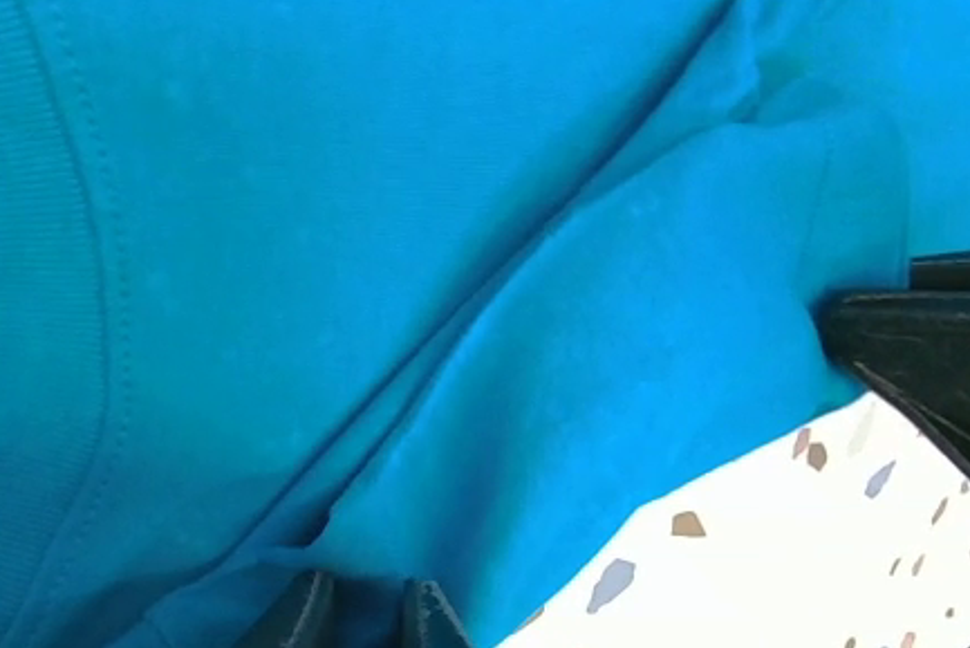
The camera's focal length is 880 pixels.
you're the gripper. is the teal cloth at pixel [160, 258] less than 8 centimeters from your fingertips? yes
